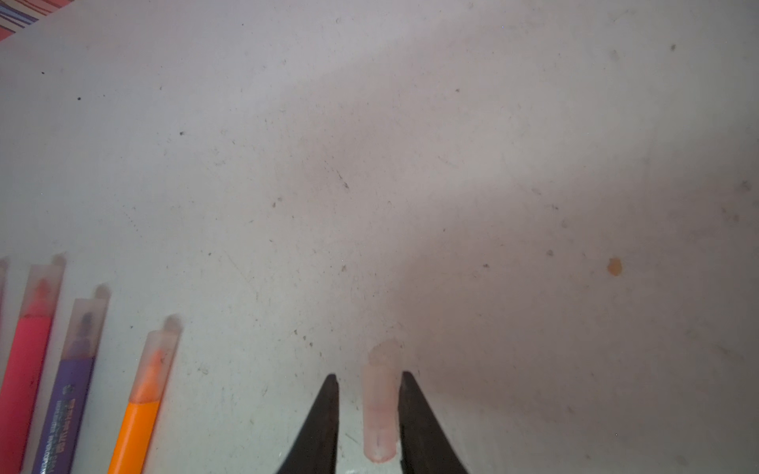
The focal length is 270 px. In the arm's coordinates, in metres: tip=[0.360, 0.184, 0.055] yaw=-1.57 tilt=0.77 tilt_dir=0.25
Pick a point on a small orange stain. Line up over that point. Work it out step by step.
Small orange stain: at (614, 267)
Spot straight below the gripper: (389, 364)
Error right in the image ≈ 0.111 m
Error up in the image ≈ 0.046 m
Image right, in the arm's axes = (cos(yaw), sin(yaw)) = (cos(-1.57), sin(-1.57)) = (0.001, -1.000)
Image up, in the arm's axes = (-sin(yaw), cos(yaw)) = (1.000, 0.001)
Move = error right × image right + error up × image up = 0.111 × (0.001, -1.000) + 0.046 × (1.000, 0.001) = (0.046, -0.111) m
New position = tip + move = (0.360, 0.184) + (0.046, -0.111) = (0.406, 0.073) m
Length of the move = √(0.046² + (-0.111)²) = 0.120 m
Lined up to begin with (within 0.02 m)? 0.120 ≥ 0.02, so no
